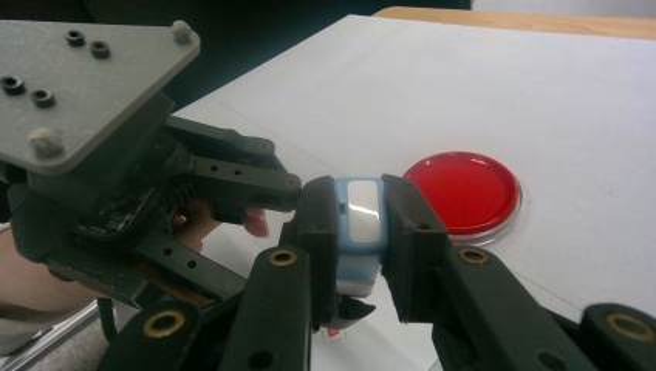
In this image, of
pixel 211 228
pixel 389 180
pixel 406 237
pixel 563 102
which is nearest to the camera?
pixel 406 237

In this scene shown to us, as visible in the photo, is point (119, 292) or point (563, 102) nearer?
point (119, 292)

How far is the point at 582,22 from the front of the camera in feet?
1.320

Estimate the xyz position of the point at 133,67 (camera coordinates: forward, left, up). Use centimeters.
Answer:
(8.9, 5.2, 3.2)

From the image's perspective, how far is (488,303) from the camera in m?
0.057

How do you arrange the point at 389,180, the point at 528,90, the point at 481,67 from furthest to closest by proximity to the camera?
1. the point at 481,67
2. the point at 528,90
3. the point at 389,180

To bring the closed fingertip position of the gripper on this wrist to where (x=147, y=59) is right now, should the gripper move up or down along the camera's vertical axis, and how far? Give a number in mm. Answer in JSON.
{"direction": "up", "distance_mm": 43}

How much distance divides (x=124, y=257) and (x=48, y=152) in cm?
5.5

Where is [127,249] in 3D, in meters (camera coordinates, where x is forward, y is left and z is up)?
(0.117, 0.070, -0.022)

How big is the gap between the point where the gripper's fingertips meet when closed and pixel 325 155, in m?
0.208

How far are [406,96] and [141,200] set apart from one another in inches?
11.60

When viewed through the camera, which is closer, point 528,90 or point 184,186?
point 184,186

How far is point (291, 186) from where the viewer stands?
0.468 feet

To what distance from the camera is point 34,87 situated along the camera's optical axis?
0.080 m

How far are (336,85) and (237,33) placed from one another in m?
0.612

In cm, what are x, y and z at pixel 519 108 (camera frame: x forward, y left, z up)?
(29.0, -16.7, 6.7)

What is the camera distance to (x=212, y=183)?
0.141 meters

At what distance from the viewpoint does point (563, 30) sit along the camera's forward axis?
1.304 ft

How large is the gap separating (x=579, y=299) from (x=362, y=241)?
0.152 meters

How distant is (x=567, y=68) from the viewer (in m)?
0.313

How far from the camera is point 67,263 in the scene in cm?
10.9

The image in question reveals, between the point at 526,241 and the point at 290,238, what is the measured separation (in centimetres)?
17.5

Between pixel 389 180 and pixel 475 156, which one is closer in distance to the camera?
pixel 389 180

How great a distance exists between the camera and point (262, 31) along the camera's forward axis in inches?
35.96

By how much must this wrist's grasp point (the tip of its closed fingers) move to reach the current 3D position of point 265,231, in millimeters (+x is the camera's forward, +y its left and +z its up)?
(65, 41, -16)

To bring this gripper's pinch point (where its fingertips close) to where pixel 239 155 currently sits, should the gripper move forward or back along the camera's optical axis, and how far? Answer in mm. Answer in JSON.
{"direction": "forward", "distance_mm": 40}

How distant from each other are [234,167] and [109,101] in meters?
0.064
